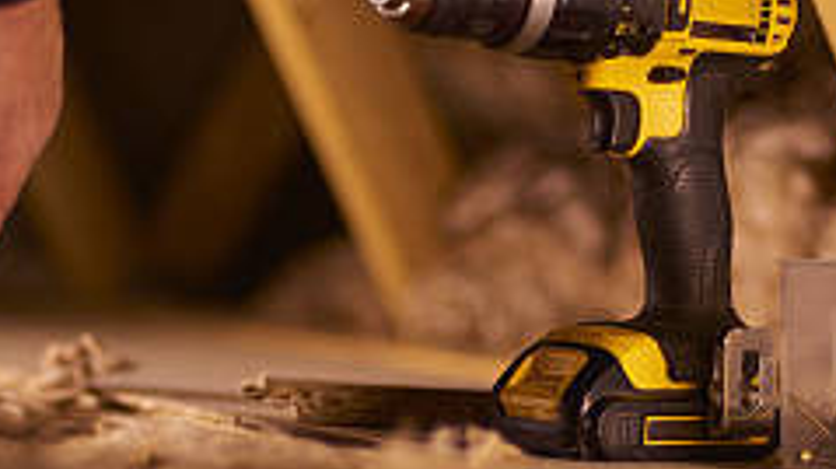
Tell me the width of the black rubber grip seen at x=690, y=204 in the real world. About 4.1 centimetres.
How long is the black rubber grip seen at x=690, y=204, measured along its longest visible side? 10.9 centimetres, roughly.
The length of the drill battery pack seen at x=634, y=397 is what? That's around 11.0 centimetres.
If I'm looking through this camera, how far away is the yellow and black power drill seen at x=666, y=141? The yellow and black power drill seen at x=666, y=141 sits about 82.2 centimetres away.
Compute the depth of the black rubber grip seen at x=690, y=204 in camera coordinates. Roughly 82.9 centimetres from the viewpoint.
